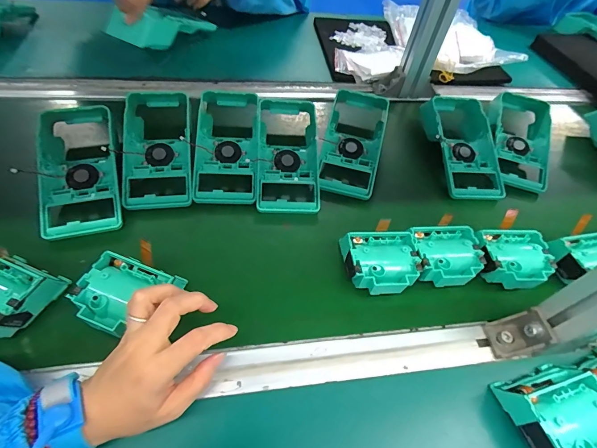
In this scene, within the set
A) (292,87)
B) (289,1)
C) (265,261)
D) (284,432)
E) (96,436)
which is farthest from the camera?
(289,1)

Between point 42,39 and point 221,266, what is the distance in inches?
23.73

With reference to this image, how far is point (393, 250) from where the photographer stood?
14.89 inches

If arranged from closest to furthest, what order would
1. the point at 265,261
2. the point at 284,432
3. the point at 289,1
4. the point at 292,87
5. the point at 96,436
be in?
the point at 96,436 → the point at 284,432 → the point at 265,261 → the point at 292,87 → the point at 289,1

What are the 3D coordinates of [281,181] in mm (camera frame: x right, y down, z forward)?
(-22, -56, 461)

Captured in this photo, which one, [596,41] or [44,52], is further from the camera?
[596,41]

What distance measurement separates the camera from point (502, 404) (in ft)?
1.042

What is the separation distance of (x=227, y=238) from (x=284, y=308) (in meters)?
0.108

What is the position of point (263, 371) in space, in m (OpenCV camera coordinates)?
(-0.032, 0.136, 0.324)

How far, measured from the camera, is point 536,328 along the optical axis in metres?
0.341

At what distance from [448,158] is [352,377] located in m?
0.344

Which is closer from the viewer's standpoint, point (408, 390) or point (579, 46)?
point (408, 390)

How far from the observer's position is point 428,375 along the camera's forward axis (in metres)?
0.337

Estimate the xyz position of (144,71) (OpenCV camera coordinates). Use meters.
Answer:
(-0.285, -0.283, 0.651)

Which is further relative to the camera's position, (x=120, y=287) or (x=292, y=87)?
(x=292, y=87)

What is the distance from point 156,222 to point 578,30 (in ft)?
3.417

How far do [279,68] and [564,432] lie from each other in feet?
2.637

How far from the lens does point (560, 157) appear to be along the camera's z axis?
0.599 meters

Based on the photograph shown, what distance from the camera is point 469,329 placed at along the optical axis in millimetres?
370

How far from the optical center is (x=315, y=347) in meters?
0.343

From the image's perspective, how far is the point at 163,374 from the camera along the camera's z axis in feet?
0.809

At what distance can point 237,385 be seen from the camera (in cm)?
31.5

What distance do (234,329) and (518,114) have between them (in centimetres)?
61.0
